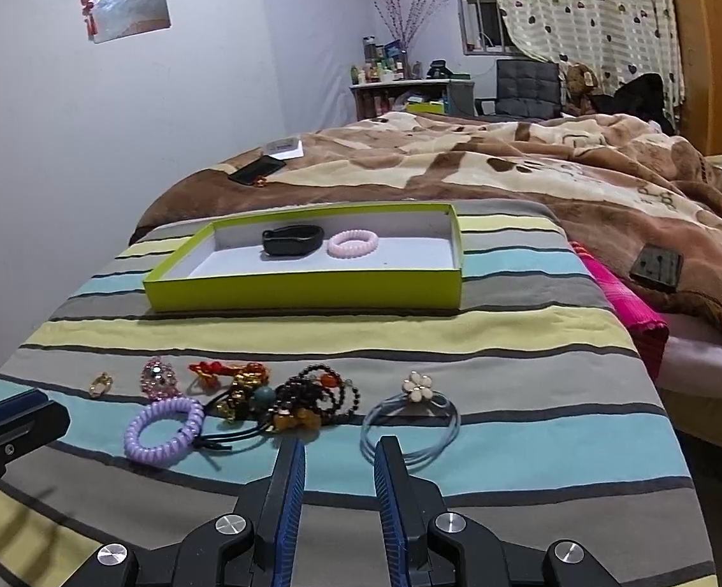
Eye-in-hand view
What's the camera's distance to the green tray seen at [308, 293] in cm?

29.6

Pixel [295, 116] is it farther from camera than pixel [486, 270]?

yes

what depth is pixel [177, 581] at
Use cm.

5.0

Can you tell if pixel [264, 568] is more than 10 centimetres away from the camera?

no

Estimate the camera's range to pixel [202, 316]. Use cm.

31.6

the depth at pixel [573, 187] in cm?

70.8

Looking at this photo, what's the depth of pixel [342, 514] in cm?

15.3

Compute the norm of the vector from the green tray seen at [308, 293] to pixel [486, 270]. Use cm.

15.3

